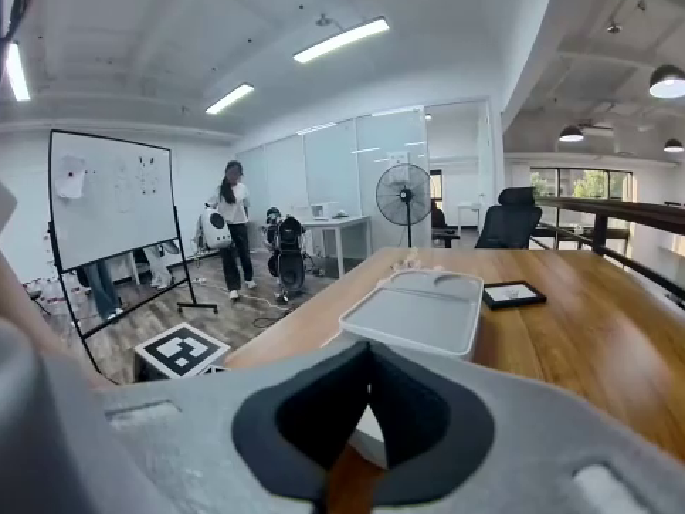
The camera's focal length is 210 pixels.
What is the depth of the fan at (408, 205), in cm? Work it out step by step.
True size ≈ 66.7 cm
Opposite edges: (379, 205), (427, 205)
Size in the image = 427 - 379 = 48 px
Depth = focal length × true size / size in the image = 210 × 66.7 / 48 = 291.8 cm
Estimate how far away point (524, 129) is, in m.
3.64
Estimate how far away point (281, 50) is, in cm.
231.3
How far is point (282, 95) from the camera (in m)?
3.39
